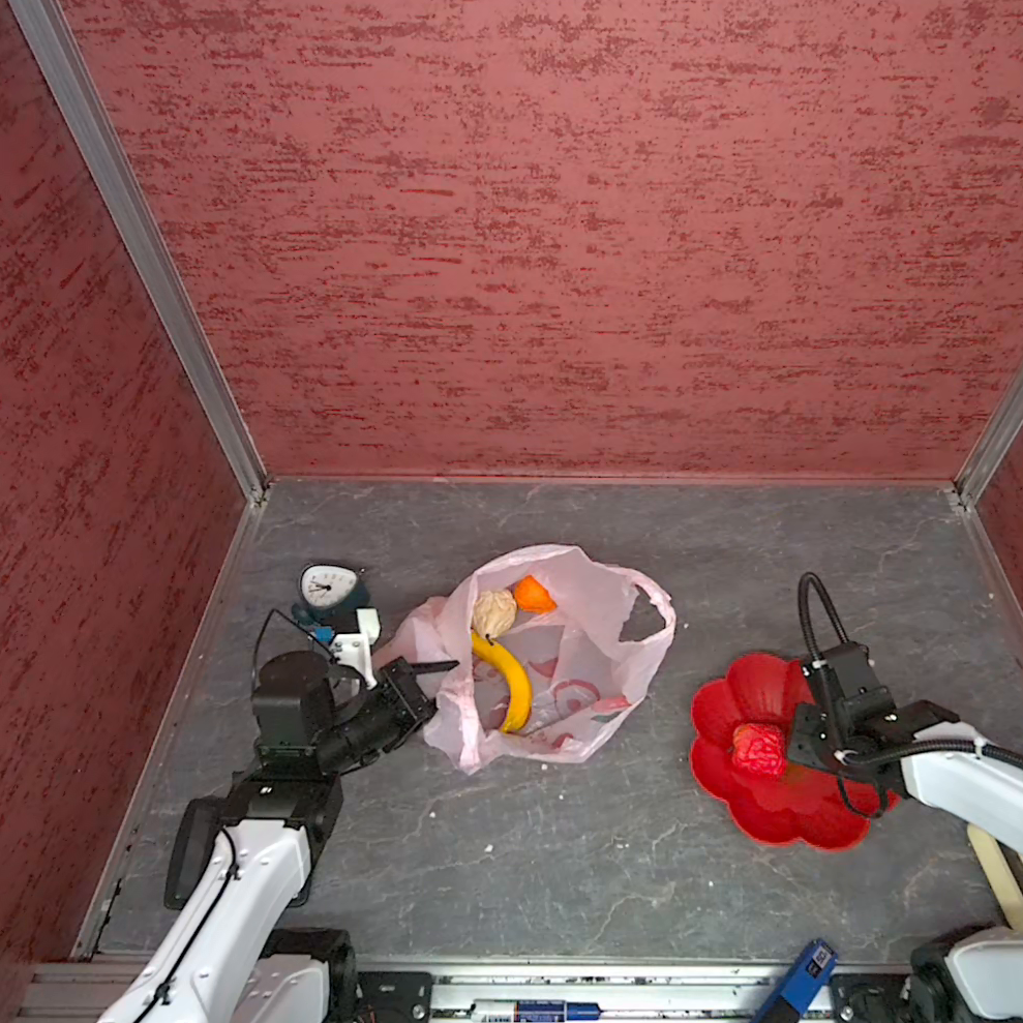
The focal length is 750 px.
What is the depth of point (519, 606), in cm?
104.4
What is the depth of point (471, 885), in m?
0.841
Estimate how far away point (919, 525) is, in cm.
118.9
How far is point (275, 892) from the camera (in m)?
0.549
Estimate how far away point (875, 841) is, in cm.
87.6
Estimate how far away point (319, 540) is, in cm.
115.5
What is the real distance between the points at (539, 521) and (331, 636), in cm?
48.8
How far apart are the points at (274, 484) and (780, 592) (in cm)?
84.0
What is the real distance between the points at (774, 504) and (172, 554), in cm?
90.3
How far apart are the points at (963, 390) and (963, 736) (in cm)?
71.6
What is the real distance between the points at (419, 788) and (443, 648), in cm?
20.7
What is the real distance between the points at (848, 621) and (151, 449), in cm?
98.1
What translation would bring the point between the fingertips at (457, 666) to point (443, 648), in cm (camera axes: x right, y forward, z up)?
-1.8, 0.9, 1.9
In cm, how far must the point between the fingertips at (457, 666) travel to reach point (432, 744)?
9.5
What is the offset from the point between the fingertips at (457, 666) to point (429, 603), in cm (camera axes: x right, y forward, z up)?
-5.0, 9.9, 6.2
